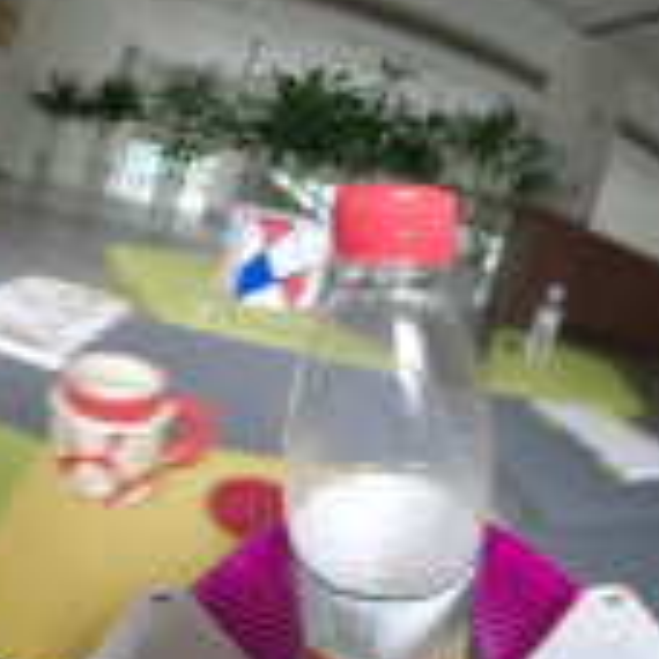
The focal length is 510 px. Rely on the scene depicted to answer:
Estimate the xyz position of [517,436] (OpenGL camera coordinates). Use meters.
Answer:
(0.319, -0.185, -0.813)

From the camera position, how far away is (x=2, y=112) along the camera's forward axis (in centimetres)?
457.0

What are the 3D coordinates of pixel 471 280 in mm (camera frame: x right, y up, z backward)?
(1271, 445, -4431)

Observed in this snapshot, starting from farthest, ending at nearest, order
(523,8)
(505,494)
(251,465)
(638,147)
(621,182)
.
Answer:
(621,182) > (638,147) > (523,8) > (505,494) > (251,465)

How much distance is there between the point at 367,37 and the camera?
5552 millimetres

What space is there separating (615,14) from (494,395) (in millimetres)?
4162

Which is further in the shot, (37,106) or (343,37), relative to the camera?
(343,37)

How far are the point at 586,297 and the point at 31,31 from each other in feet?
23.20

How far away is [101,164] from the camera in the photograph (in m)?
5.73

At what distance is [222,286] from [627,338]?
17.615 ft

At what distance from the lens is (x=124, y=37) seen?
6.70 meters

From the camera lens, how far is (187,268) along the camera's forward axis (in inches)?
53.61

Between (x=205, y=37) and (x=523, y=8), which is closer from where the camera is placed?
(x=523, y=8)

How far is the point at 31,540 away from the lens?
274 millimetres

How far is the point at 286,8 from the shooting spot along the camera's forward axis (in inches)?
201.61

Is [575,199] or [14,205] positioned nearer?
[14,205]

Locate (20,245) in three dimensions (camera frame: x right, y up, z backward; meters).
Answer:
(-1.928, 0.500, -2.661)

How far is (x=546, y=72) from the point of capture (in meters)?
5.08

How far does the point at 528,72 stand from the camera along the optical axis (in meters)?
5.26

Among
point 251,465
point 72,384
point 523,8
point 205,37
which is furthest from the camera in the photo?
point 205,37

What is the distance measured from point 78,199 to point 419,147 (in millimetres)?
3728

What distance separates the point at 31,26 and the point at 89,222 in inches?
117.47

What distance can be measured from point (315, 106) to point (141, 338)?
3.34 meters
